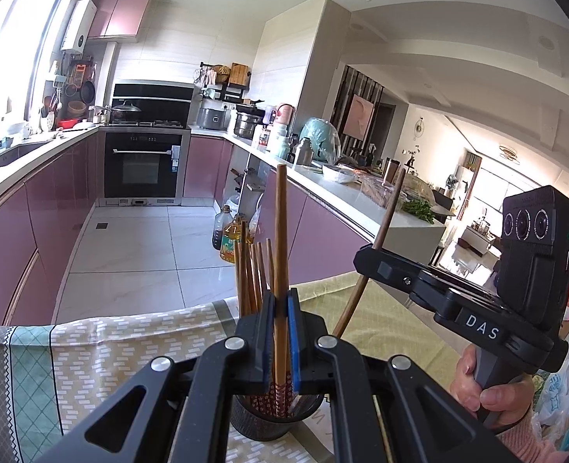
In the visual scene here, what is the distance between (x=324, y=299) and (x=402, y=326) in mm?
181

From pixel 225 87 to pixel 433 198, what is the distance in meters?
2.56

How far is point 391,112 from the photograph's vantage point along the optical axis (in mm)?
3852

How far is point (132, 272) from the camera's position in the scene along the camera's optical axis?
1.32m

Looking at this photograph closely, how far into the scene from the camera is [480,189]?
190.43 inches

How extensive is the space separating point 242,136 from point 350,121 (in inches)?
85.62

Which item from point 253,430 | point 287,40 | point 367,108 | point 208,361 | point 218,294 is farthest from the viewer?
point 367,108

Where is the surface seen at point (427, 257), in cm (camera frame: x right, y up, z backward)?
(70.8, -12.6, -103.4)

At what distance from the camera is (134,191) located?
1986mm

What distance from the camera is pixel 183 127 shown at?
200.6cm

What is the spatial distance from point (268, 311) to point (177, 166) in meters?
2.32

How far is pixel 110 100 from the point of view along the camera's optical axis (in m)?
1.76

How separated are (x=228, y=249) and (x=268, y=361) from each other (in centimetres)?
166.3

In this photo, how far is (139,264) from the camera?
4.627ft

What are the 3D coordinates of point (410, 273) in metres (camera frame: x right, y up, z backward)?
(0.077, -0.025, -0.131)

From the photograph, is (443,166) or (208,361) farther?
(443,166)

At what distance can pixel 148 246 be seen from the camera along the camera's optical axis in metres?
1.60

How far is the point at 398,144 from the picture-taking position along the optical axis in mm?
4084

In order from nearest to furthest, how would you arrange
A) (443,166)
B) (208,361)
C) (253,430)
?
(208,361) < (253,430) < (443,166)

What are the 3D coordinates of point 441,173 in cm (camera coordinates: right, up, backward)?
(411.8, 151.7, -515.4)

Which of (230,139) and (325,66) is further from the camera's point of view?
(230,139)

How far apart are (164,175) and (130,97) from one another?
0.98 metres

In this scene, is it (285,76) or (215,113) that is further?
(215,113)
